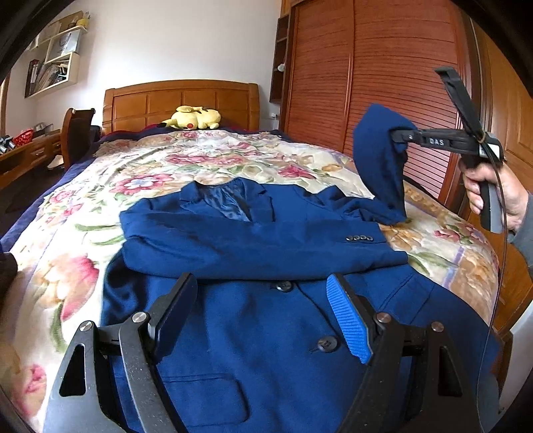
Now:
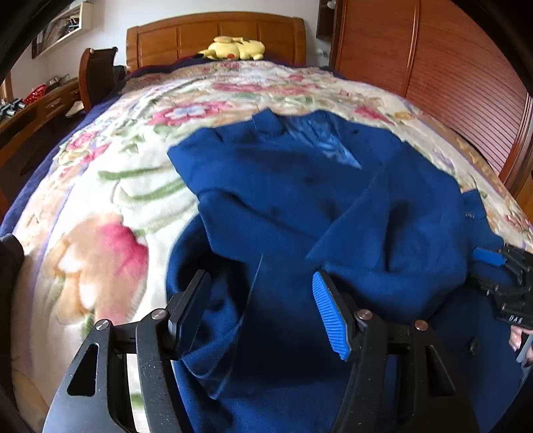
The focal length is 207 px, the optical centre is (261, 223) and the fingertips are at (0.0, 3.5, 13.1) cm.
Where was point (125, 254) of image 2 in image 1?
[85, 273]
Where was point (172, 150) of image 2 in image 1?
[121, 214]
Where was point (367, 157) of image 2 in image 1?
[263, 211]
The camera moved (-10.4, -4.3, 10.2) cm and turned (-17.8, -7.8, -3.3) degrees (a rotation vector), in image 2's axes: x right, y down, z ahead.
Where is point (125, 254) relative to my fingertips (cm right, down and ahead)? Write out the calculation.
In image 1: (85, 273)
Lens distortion: too large to triangulate
Depth by eye ≈ 15.4 cm
Right of the camera ≈ -12.2 cm
Down from the camera ≈ 2.8 cm
Offset = (right, down, depth) − fingertips = (-12.2, 2.8, 15.4) − (0.0, 3.5, 13.1) = (-12.2, -0.7, 2.3) cm
If I closed now, would that point be between the fingertips? no
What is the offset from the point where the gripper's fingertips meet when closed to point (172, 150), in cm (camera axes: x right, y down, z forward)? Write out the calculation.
In image 1: (121, 214)
Lens distortion: too large to triangulate
Depth by eye ≈ 24.0 cm
Right of the camera ≈ -11.6 cm
Down from the camera ≈ -9.7 cm
Offset = (right, down, depth) − fingertips = (-11.6, -9.7, 24.0) − (0.0, 3.5, 13.1) = (-11.6, -13.2, 10.9) cm
If I closed now, would that point be between the fingertips? no
